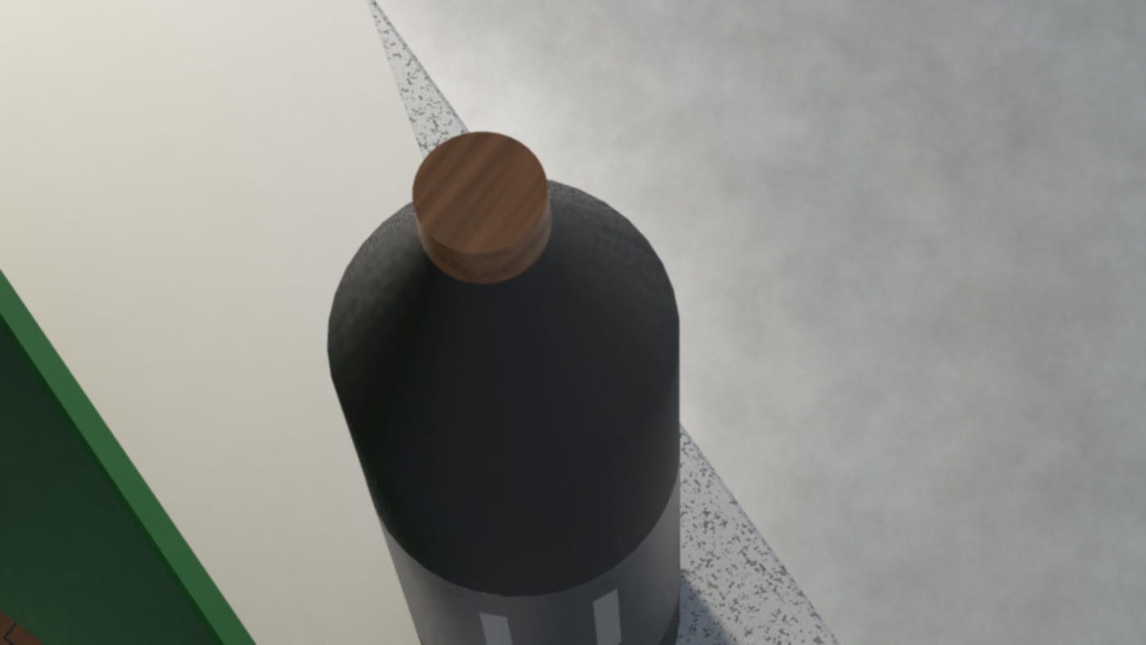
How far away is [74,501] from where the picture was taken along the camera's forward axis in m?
0.852

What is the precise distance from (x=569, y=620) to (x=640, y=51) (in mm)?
1237

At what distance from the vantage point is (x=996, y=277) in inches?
71.43

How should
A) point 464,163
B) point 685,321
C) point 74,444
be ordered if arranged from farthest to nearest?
point 685,321, point 74,444, point 464,163

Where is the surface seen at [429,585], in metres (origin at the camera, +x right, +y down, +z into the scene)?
(-0.040, 0.073, 0.694)

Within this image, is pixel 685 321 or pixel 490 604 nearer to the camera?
pixel 490 604

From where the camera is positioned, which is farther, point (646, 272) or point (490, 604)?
point (490, 604)

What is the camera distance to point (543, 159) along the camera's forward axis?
186.8cm

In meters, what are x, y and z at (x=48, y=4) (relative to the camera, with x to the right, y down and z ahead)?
(-0.196, -0.119, 0.936)

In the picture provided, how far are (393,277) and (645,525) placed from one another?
12.4 centimetres

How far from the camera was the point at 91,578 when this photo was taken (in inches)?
33.12

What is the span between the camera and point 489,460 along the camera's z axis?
1.953ft

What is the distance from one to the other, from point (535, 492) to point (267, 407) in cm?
28.2

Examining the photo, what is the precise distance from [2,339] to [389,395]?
1.056ft

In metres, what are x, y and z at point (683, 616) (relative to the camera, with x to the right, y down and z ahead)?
(0.037, 0.098, 0.831)

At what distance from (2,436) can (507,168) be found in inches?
14.53

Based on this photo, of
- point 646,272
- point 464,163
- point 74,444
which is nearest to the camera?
point 464,163

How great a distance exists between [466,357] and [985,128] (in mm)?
1338

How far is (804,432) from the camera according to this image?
1772 millimetres

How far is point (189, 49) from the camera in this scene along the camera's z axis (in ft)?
3.036

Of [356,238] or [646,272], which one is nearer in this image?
[646,272]

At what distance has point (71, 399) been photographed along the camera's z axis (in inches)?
29.15

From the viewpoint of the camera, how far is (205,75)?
92.1 cm
